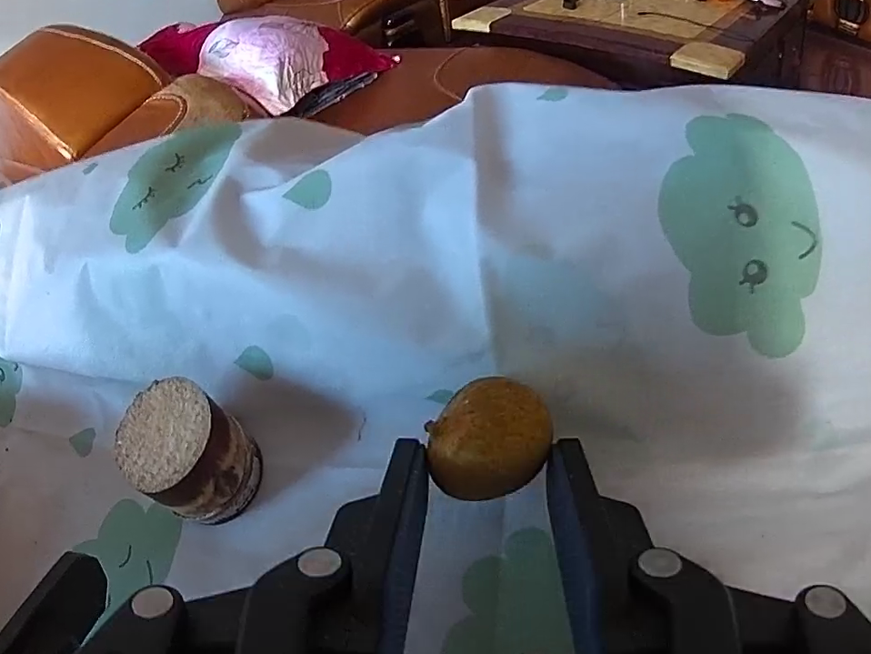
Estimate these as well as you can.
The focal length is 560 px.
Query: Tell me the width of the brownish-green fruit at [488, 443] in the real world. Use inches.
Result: 1.1 in.
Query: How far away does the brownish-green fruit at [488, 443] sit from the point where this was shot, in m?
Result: 0.110 m.
